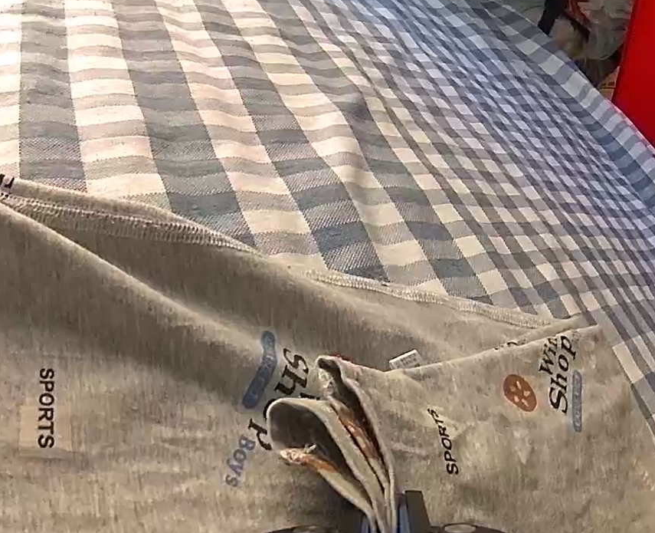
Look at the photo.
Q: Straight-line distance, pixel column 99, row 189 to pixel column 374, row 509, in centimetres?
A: 16.3 cm
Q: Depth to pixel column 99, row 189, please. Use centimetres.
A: 21.8 cm
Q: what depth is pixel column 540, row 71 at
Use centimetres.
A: 70.7 cm
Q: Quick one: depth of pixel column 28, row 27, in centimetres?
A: 27.2 cm
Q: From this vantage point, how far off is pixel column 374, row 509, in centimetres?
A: 13.3 cm
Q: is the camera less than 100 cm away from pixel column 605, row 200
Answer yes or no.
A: yes
